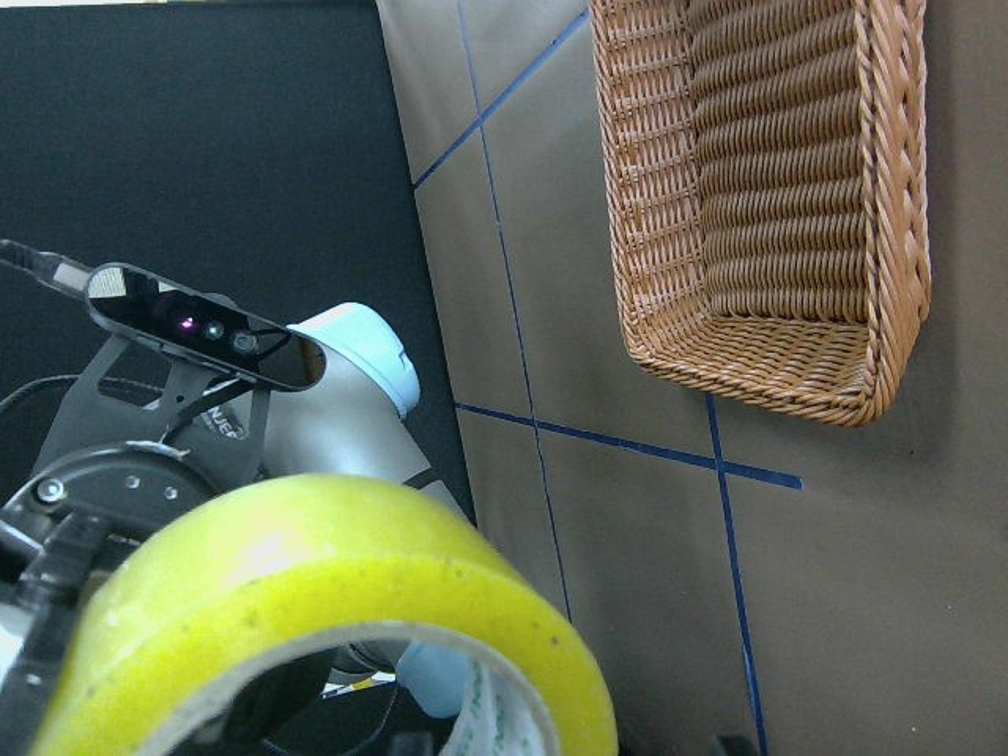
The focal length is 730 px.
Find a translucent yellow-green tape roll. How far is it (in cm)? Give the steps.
Position in the image: (289, 567)
Opposite edges: (84, 615), (559, 615)
Span in pixels = 559 − 84 = 475 px
True span ≈ 10.2 cm
Depth = focal length × true span / span in pixels = 730 × 10.2 / 475 = 15.7 cm
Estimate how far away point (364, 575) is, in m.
0.145
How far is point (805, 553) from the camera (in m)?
0.517
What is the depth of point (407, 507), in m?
0.169
